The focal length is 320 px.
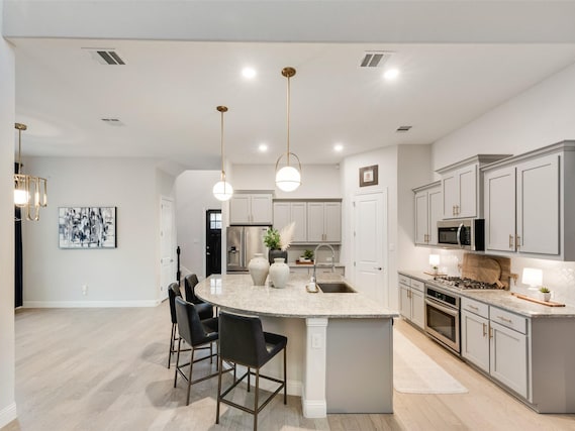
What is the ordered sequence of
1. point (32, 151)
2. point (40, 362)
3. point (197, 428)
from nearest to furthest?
point (197, 428) → point (40, 362) → point (32, 151)

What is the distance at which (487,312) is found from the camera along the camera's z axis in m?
3.07

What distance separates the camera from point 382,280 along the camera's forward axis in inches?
216

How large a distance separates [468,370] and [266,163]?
4867 millimetres

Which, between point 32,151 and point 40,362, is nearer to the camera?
point 40,362

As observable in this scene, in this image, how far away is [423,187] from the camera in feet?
15.9

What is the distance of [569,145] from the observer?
256 cm

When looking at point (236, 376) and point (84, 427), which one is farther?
point (236, 376)

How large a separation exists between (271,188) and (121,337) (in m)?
3.82

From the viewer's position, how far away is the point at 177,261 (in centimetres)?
807

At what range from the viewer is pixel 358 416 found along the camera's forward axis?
8.26ft

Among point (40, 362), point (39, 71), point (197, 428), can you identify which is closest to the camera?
point (197, 428)

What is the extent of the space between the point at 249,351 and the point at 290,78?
7.90 ft

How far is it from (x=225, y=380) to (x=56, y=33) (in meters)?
3.32

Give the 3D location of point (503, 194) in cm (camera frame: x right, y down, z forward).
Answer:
(216, -21, 319)

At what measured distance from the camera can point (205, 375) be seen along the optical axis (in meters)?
3.22

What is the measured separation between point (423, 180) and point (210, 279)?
12.4ft

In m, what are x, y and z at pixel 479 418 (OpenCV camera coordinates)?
(1.54, 1.63, 2.57)

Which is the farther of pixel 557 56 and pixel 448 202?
pixel 448 202

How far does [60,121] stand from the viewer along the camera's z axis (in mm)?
4096

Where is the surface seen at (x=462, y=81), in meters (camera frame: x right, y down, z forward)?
(1.69, -1.30, 3.08)

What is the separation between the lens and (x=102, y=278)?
5982 mm

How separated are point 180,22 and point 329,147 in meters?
3.50
